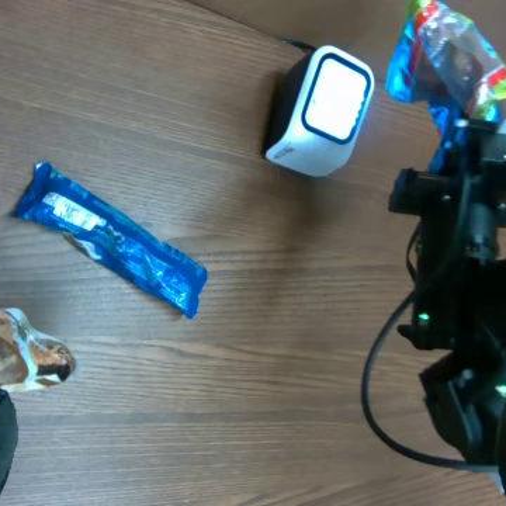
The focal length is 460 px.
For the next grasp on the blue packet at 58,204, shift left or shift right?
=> left
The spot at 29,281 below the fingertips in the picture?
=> no
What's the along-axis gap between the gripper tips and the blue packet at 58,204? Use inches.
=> 12.1 in
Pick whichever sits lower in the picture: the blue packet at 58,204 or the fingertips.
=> the fingertips
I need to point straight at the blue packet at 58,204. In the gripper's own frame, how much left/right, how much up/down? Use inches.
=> 6.6 in left / 2.6 in down
